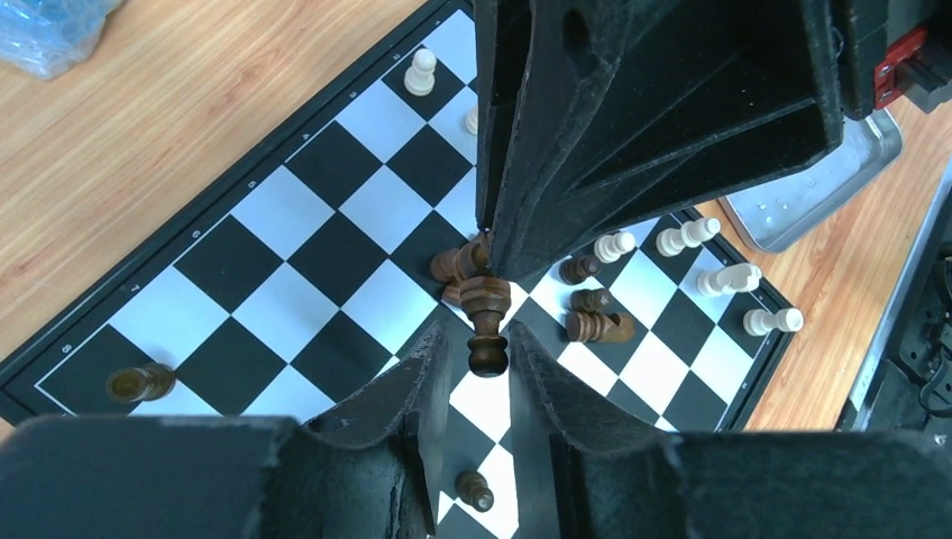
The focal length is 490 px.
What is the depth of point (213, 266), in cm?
23.0
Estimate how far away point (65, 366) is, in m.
0.21
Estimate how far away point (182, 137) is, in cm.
25.5
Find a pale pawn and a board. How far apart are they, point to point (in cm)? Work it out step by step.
Pale pawn: at (698, 230), depth ≈ 27.3 cm
Board: at (272, 297), depth ≈ 23.5 cm
Gap in the image plane ≈ 22.7 cm
Depth gap = 27.3 − 23.5 = 3.8 cm
Straight-line distance = √(gap in the image plane² + depth gap²) = √(22.7² + 3.8²) = 23.0 cm
